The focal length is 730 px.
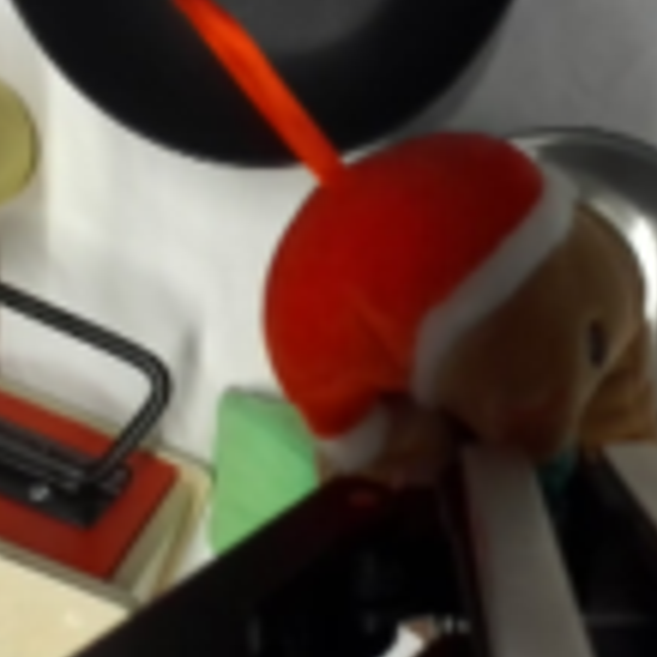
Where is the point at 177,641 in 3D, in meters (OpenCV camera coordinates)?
(-0.017, 0.036, 0.085)

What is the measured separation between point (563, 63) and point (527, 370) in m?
0.204

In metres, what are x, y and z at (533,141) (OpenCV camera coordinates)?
(0.069, -0.062, 0.241)

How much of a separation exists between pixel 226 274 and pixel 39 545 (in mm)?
129

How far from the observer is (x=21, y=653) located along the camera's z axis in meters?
0.250

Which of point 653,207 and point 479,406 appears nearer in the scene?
point 479,406

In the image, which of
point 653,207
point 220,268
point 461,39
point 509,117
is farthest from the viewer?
point 220,268

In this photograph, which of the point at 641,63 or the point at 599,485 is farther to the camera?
the point at 641,63

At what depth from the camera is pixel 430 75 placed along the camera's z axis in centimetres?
24.3

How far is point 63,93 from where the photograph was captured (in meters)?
0.307

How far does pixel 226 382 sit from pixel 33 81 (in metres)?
0.150

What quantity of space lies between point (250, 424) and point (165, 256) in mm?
82

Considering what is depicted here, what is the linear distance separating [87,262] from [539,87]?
204 mm

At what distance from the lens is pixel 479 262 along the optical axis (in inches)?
4.76

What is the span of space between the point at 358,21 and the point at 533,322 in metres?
0.204

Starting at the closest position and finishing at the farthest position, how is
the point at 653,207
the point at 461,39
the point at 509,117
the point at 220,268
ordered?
the point at 461,39 → the point at 653,207 → the point at 509,117 → the point at 220,268

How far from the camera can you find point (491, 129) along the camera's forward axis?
0.948ft

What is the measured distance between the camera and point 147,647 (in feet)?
0.274

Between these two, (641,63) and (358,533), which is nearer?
(358,533)

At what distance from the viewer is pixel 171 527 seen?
31.5 cm

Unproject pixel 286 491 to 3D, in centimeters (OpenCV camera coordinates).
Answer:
(-1.7, 6.8, 30.2)

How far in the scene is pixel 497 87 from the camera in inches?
11.20

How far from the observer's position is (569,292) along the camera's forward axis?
0.121 m
